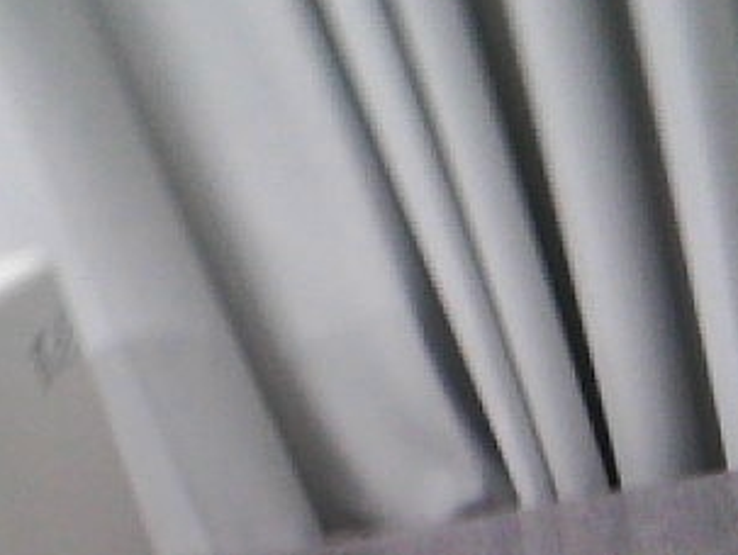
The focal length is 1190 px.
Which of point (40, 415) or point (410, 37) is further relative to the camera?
point (410, 37)

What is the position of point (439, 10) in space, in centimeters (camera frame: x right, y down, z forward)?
(3.4, -12.8, 58.7)

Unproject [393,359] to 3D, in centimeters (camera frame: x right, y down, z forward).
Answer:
(1.3, 4.5, 64.8)

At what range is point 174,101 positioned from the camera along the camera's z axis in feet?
2.080

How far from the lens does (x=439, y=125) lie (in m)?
0.600

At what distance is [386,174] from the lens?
0.623m

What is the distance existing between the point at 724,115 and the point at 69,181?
1.073 feet

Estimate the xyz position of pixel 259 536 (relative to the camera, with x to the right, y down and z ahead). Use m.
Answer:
(-0.061, 0.145, 0.659)

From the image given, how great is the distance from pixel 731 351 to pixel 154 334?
30.0 centimetres

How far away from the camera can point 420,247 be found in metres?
0.630

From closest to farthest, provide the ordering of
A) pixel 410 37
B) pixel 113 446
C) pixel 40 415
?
pixel 40 415, pixel 113 446, pixel 410 37

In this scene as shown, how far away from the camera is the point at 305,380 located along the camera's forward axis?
0.669 m

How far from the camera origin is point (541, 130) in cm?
60.4

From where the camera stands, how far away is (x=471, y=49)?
0.595 meters

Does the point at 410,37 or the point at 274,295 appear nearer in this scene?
the point at 410,37

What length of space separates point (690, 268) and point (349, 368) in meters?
0.191

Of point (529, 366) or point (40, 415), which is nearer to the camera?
point (40, 415)

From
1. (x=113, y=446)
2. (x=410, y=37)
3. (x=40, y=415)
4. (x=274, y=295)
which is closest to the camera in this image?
(x=40, y=415)

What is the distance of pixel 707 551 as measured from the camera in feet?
1.759

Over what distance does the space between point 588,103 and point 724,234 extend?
93mm

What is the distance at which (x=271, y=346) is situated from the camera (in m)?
0.665

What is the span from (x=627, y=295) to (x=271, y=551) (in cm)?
24.1

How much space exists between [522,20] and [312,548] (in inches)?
11.86
